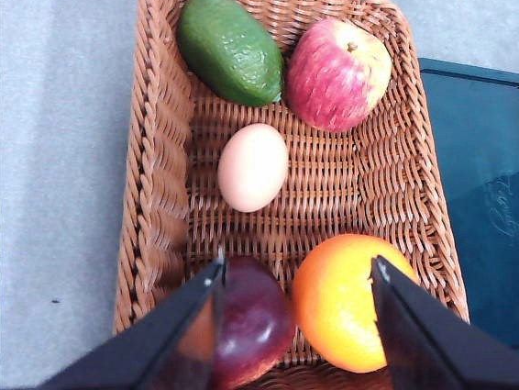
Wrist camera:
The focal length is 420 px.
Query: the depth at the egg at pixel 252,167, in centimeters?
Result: It's about 25.6cm away.
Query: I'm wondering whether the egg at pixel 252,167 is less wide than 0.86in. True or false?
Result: false
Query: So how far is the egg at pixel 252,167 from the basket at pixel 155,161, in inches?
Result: Around 2.2in, point to point.
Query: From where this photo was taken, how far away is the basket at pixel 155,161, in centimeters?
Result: Approximately 22.8cm.
